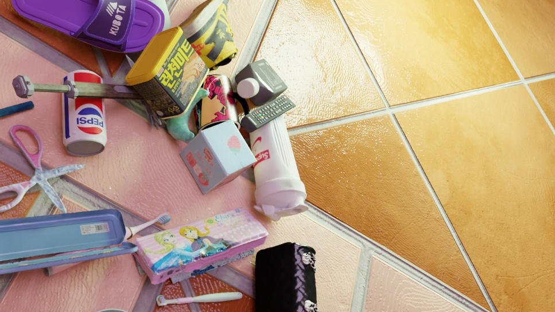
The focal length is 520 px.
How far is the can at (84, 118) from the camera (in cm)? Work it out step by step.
Edges: (82, 69), (85, 156)
True size across the line of sight: about 14.5 cm
Size in pixels = sqrt((85 - 82)^2 + (156 - 69)^2) = 87 px
Depth = focal length * true size / size in pixels = 520 * 14.5 / 87 = 86.7 cm
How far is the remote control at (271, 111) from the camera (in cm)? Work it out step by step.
Edges: (242, 126), (290, 98)
True size across the line of sight: about 10.6 cm
Size in pixels = sqrt((290 - 242)^2 + (126 - 98)^2) = 56 px
Depth = focal length * true size / size in pixels = 520 * 10.6 / 56 = 98.4 cm
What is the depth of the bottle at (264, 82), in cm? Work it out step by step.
Edges: (246, 65), (274, 99)
True size across the line of sight: about 8.8 cm
Size in pixels = sqrt((274 - 246)^2 + (99 - 65)^2) = 44 px
Depth = focal length * true size / size in pixels = 520 * 8.8 / 44 = 104.0 cm
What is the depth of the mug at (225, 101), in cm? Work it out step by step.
Edges: (211, 71), (211, 126)
True size across the line of sight: about 10.5 cm
Size in pixels = 126 - 71 = 55 px
Depth = focal length * true size / size in pixels = 520 * 10.5 / 55 = 99.3 cm
